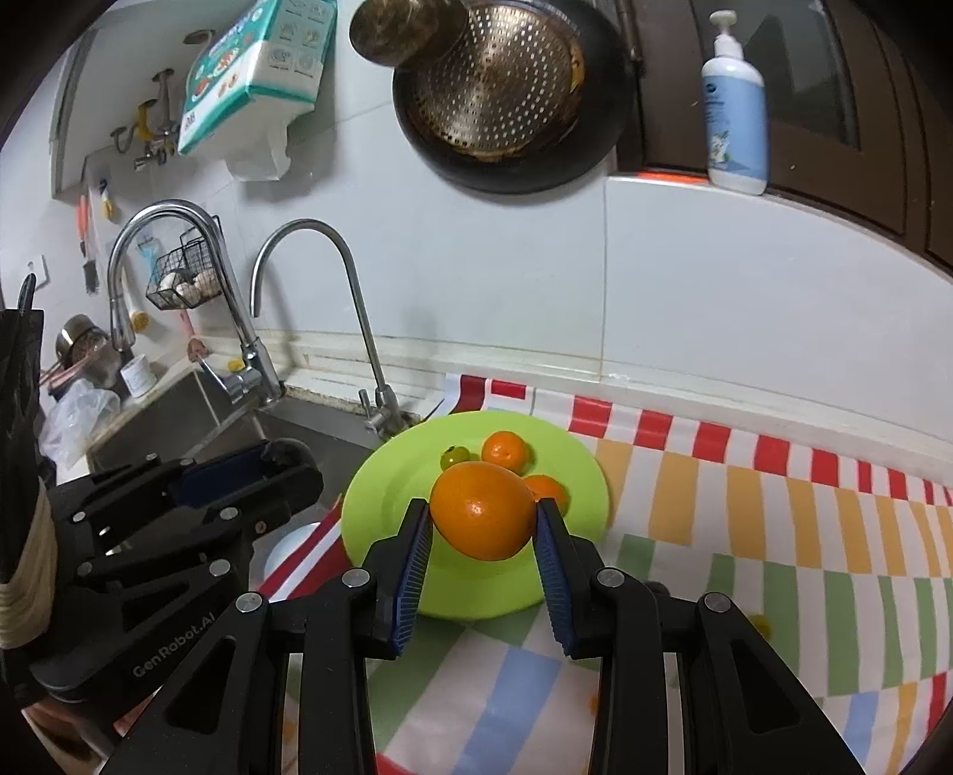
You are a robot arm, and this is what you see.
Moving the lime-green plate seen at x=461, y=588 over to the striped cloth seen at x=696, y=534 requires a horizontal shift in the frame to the right.
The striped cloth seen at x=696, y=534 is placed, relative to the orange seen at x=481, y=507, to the right in this shot.
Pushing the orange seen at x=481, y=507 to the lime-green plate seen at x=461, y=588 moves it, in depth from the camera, farther
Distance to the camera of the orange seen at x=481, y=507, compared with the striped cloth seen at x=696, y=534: closer.
